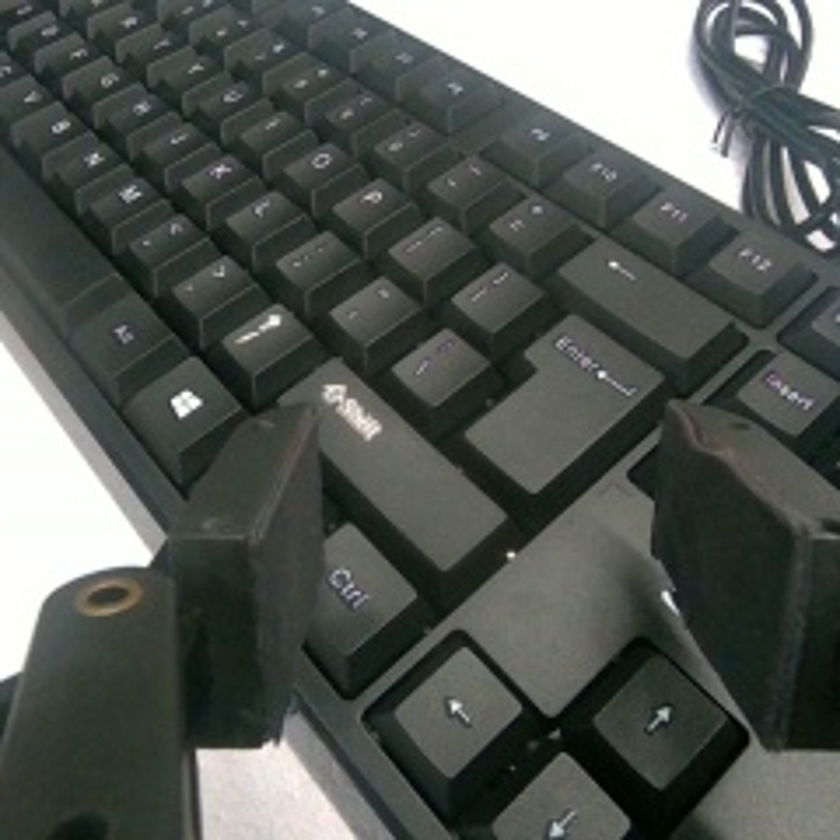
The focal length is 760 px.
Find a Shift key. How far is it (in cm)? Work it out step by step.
Location: (414, 505)
Edge pixels: (355, 518), (426, 446)
Apparent size = sqrt((426 - 355)^2 + (518 - 446)^2) = 101 px
Actual size ≈ 1.7 cm
Depth = focal length * actual size / apparent size = 760 * 1.7 / 101 = 12.8 cm
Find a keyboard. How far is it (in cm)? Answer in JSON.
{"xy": [267, 215], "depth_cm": 16.4}
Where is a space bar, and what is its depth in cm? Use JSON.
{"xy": [61, 271], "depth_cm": 16.3}
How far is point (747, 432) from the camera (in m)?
0.086
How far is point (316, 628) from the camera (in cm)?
11.3
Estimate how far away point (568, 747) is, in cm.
10.4
